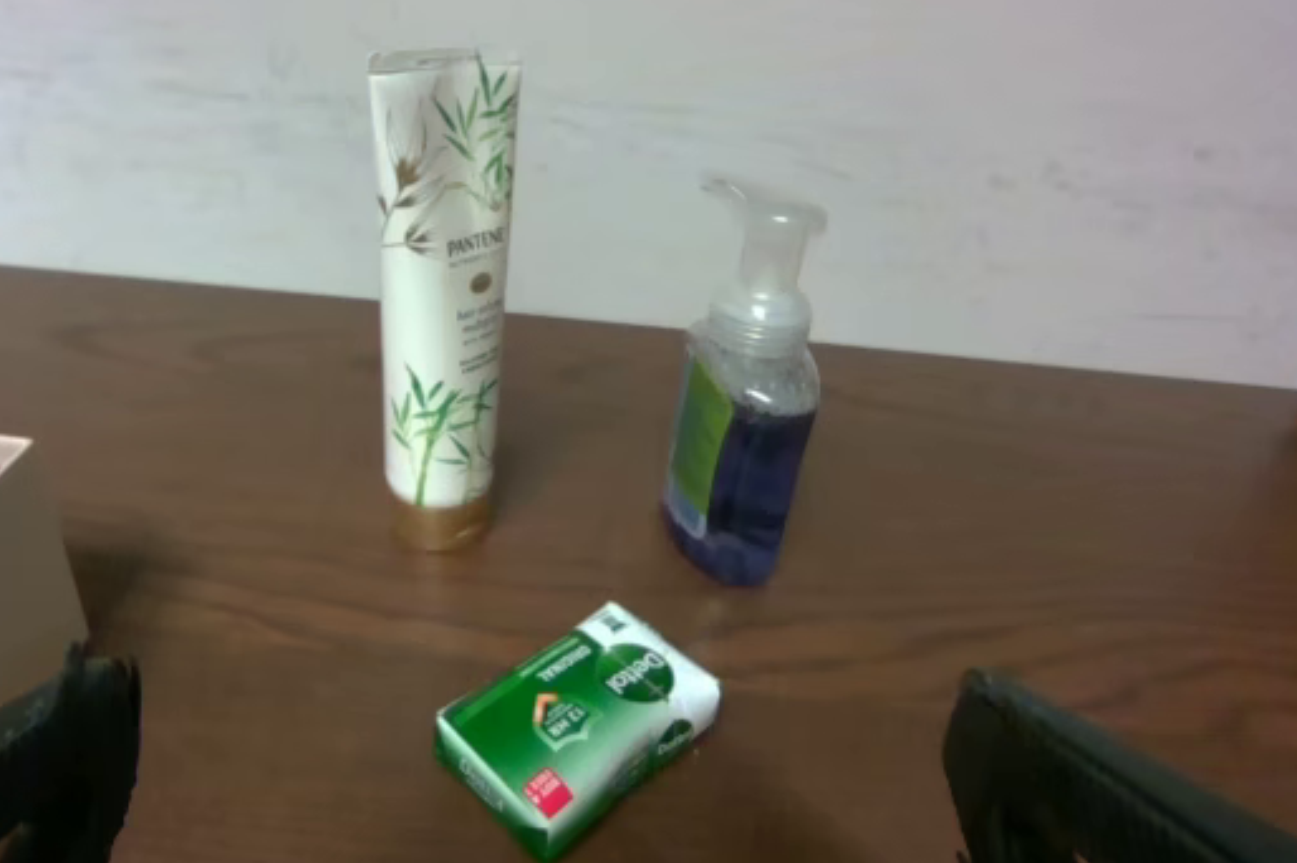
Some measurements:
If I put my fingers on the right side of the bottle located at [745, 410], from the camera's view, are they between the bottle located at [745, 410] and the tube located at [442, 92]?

no

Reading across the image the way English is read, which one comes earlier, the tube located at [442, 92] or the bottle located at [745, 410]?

the tube

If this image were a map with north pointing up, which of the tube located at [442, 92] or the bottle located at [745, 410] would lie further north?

the tube

